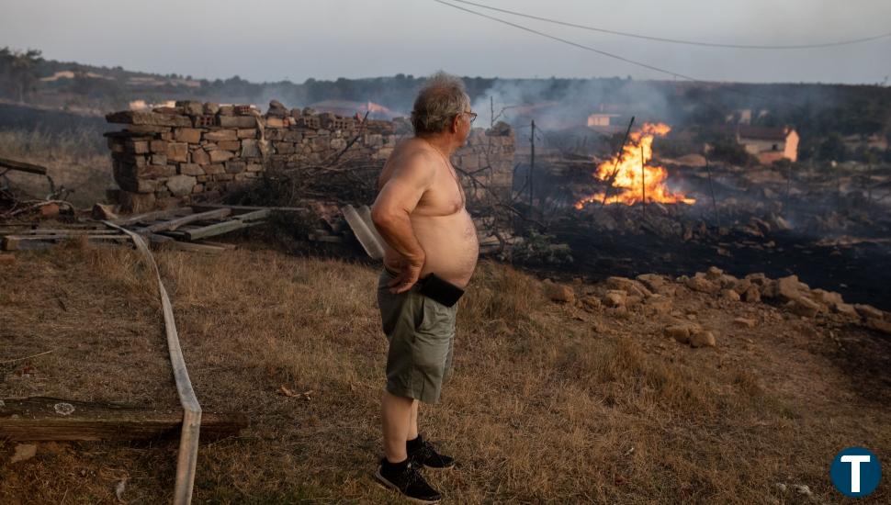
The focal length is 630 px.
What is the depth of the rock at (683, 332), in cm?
672.3
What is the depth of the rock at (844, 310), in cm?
836.7
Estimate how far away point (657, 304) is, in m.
7.883
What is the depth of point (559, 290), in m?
7.762
